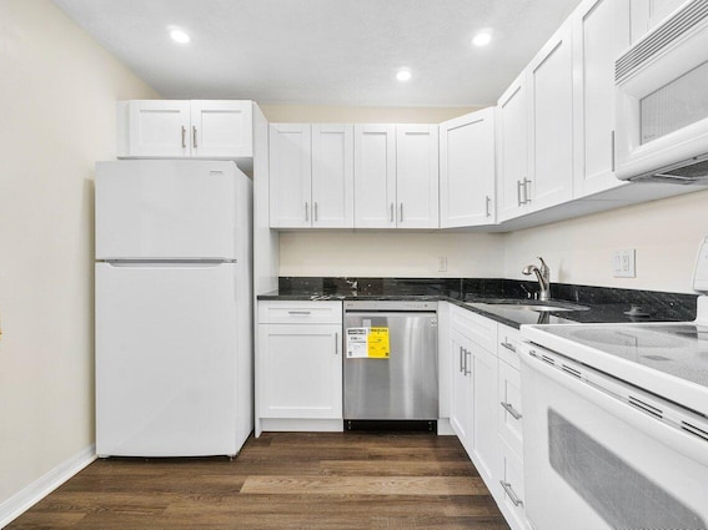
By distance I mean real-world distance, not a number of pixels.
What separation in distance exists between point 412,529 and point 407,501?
18 centimetres

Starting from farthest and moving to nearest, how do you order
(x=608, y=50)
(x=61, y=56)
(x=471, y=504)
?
(x=61, y=56), (x=471, y=504), (x=608, y=50)

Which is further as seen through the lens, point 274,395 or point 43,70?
point 274,395

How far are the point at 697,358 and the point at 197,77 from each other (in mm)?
3087

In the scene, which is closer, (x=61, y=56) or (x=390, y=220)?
(x=61, y=56)

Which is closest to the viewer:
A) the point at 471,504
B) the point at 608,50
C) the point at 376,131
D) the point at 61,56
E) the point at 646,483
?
the point at 646,483

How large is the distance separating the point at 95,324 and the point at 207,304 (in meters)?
0.67

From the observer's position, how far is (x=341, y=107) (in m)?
3.12

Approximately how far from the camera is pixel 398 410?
8.16 feet

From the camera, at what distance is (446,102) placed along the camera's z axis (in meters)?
3.03

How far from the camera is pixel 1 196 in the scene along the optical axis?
5.65 feet

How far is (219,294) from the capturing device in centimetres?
220

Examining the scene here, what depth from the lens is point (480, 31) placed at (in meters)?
2.09

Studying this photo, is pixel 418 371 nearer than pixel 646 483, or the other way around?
pixel 646 483

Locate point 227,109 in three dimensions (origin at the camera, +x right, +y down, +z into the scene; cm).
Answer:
(-86, -107, 253)

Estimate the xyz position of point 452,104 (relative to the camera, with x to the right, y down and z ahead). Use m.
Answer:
(0.84, -1.36, 3.05)

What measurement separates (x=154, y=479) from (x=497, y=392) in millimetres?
1868

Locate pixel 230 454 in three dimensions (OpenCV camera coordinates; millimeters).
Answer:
(-725, 1119, 2184)

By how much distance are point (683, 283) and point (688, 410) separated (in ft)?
3.56

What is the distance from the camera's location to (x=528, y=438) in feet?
3.48

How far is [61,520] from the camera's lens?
5.61ft

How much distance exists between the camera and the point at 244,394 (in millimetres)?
2385

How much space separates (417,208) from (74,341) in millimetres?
2339
